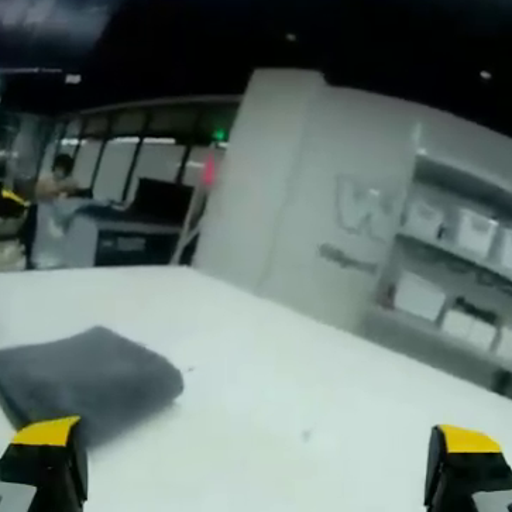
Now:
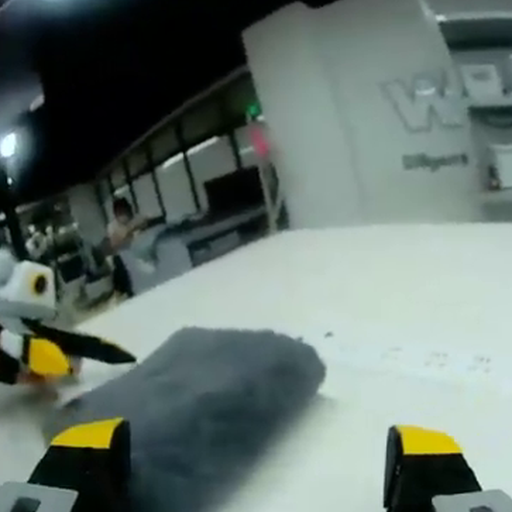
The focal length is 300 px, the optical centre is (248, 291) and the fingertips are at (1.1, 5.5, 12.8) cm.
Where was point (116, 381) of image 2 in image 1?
[35, 348]
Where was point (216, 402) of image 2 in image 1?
[105, 389]
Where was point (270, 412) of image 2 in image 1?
[137, 405]
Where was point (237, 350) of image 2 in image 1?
[137, 359]
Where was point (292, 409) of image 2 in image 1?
[150, 408]
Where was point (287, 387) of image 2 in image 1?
[154, 394]
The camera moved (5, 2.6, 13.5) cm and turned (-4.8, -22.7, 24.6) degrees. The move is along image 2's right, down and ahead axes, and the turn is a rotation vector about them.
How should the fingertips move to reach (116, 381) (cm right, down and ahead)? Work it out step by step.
In image 1: (35, 348)
Lens distortion: too large to triangulate
Depth by eye ≈ 24.0 cm
Right of the camera ≈ -11.7 cm
Down from the camera ≈ 8.0 cm
From the fingertips = (right, down, depth) - fingertips = (-11.7, 8.0, 24.0) - (1.1, 5.5, 12.8) = (-12.8, 2.5, 11.2) cm
Between the fingers? no
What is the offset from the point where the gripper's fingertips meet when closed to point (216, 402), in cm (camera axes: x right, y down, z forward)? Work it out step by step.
In image 1: (105, 389)
Lens distortion: too large to triangulate
Depth by eye ≈ 17.2 cm
Right of the camera ≈ -1.9 cm
Down from the camera ≈ 6.7 cm
From the fingertips = (right, down, depth) - fingertips = (-1.9, 6.7, 17.2) - (1.1, 5.5, 12.8) = (-3.0, 1.2, 4.4) cm
Between the fingers? no
